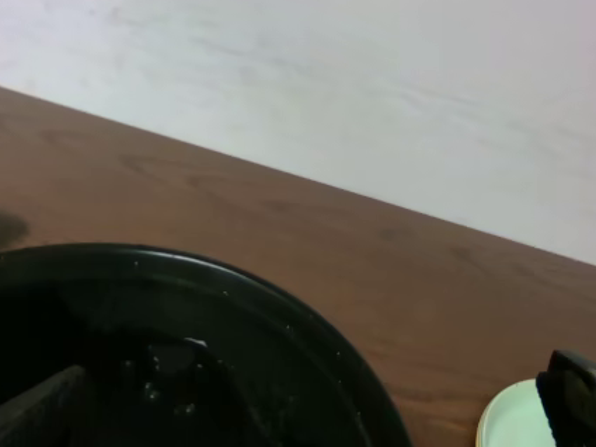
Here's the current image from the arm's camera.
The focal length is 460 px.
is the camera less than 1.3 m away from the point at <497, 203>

Yes.

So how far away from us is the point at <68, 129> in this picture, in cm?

60.7 cm.

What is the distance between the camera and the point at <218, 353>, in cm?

32.7 cm.

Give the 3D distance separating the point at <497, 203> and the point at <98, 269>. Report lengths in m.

0.479 m.

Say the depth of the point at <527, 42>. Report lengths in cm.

50.6 cm.

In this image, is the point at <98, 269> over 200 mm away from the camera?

Yes.

